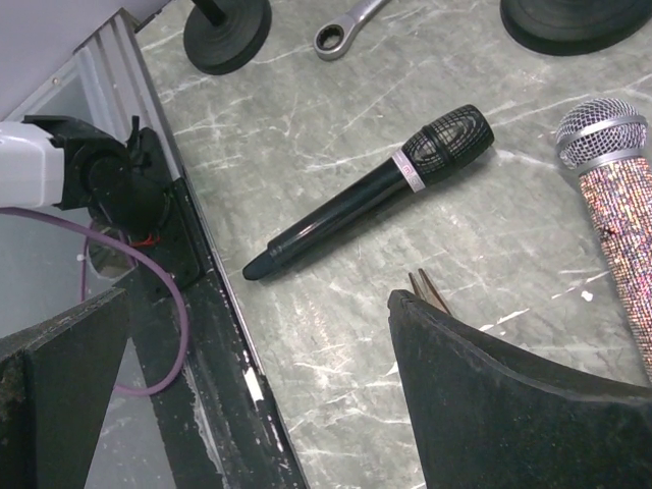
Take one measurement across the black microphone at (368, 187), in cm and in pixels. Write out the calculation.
Real size ≈ 19.6 cm
Edge pixels: (269, 242), (487, 124)
Apparent size = √((487 - 269)² + (242 - 124)²) = 248 px
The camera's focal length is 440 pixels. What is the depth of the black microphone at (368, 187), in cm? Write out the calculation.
Distance = focal length · real size / apparent size = 440 · 19.6 / 248 = 34.8 cm
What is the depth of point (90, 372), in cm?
11.8
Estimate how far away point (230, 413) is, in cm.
40.8
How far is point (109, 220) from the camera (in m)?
0.414
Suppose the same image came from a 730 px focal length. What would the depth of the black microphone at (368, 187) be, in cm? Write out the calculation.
Distance = focal length · real size / apparent size = 730 · 19.6 / 248 = 57.7 cm
